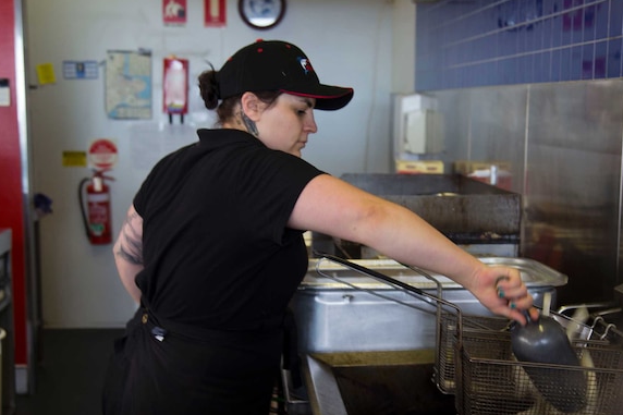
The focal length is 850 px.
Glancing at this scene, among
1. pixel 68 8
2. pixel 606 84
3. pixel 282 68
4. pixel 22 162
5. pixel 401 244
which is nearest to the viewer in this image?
pixel 401 244

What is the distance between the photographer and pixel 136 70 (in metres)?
5.54

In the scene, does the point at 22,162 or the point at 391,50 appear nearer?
the point at 22,162

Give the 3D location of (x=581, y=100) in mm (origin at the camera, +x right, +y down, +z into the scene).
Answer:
(813, -322, 2553)

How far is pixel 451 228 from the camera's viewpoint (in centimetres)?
262

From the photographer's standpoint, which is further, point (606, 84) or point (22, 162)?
point (22, 162)

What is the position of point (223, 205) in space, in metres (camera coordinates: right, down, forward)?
(-0.17, 0.00, 1.68)

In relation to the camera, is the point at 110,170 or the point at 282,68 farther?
the point at 110,170

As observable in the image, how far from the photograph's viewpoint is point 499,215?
2.62 metres

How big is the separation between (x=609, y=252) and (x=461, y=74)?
69.1 inches

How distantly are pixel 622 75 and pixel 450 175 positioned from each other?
109 centimetres

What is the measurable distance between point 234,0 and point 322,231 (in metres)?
4.25

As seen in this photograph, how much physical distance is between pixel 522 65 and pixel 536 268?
1160mm

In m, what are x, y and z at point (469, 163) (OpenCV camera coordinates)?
(0.70, -0.19, 3.75)

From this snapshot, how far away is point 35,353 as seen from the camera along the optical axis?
453 centimetres

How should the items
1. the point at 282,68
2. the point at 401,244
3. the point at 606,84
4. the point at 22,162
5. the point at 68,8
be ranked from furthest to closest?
the point at 68,8 → the point at 22,162 → the point at 606,84 → the point at 282,68 → the point at 401,244

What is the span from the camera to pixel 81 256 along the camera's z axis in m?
5.67

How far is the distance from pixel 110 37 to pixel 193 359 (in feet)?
13.4

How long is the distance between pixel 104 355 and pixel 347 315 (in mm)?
3320

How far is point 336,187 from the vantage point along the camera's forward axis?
1.54 m

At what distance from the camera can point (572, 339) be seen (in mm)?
1782

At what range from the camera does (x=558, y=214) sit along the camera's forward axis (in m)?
2.78

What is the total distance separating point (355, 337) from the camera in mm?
2077
